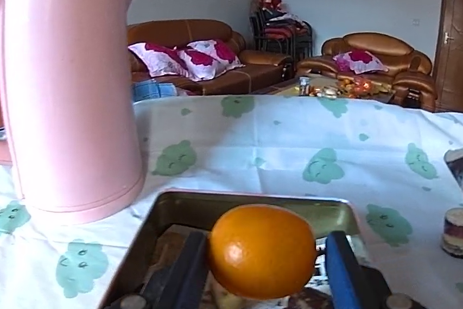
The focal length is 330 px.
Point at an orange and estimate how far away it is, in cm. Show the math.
Location: (262, 249)
Edges: (209, 251), (315, 251)
Apparent size = 315 − 209 = 106 px
True size ≈ 3.6 cm
Depth = focal length × true size ÷ apparent size = 330 × 3.6 ÷ 106 = 11.2 cm
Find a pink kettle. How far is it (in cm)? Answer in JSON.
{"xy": [72, 148], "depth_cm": 24.8}
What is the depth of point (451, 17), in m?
3.474
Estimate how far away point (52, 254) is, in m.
0.220
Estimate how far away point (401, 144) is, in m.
0.435
